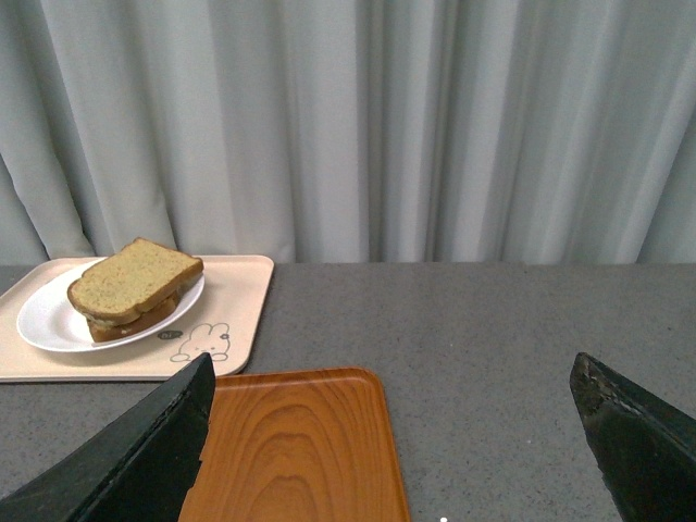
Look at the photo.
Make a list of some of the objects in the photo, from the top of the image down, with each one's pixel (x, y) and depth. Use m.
gray curtain: [318, 131], 0.614 m
sandwich: [127, 293], 0.517 m
beige tray: [228, 308], 0.600 m
white plate: [47, 321], 0.574 m
brown wooden board: [318, 445], 0.408 m

